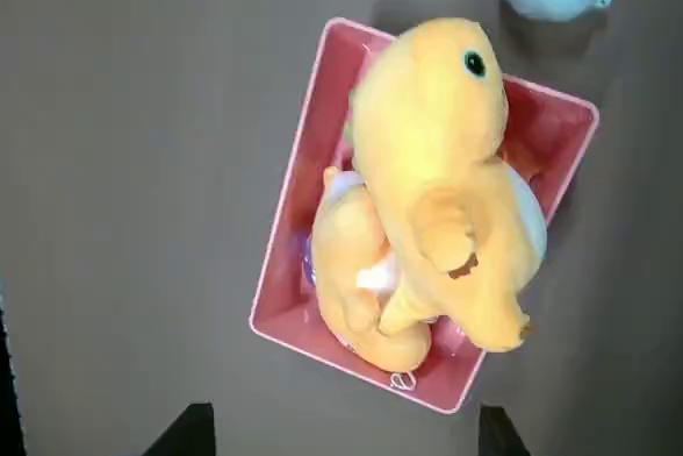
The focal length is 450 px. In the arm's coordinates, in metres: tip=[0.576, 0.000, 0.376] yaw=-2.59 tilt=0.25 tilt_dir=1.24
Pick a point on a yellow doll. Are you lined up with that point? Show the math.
Yellow doll: at (460, 218)
Going straight down, the gripper lands at: (415, 263)
Offset right in the picture ≈ 0.031 m
Offset up in the picture ≈ 0.039 m
Picture right, in the arm's axes = (cos(yaw), sin(yaw)) = (cos(-2.59), sin(-2.59)) = (-0.852, -0.524)
Picture up, in the arm's axes = (-sin(yaw), cos(yaw)) = (0.524, -0.852)
Move = offset right × picture right + offset up × picture up = 0.031 × (-0.852, -0.524) + 0.039 × (0.524, -0.852) = (-0.006, -0.049) m
New position = tip + move = (0.576, 0.000) + (-0.006, -0.049) = (0.570, -0.049) m
Distance to move = √((-0.006)² + (-0.049)²) = 0.049 m
Lined up (within 0.02 m)? 0.049 ≥ 0.02, so no
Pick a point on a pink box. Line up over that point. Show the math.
Pink box: at (551, 128)
Going straight down, the gripper lands at: (415, 263)
Offset right in the picture ≈ 0.113 m
Offset up in the picture ≈ 0.097 m
Picture right, in the arm's axes = (cos(yaw), sin(yaw)) = (cos(-2.59), sin(-2.59)) = (-0.852, -0.524)
Picture up, in the arm's axes = (-sin(yaw), cos(yaw)) = (0.524, -0.852)
Move = offset right × picture right + offset up × picture up = 0.113 × (-0.852, -0.524) + 0.097 × (0.524, -0.852) = (-0.045, -0.142) m
New position = tip + move = (0.576, 0.000) + (-0.045, -0.142) = (0.531, -0.142) m
Distance to move = √((-0.045)² + (-0.142)²) = 0.149 m
Lined up before the move (within 0.02 m)? 0.149 ≥ 0.02, so no
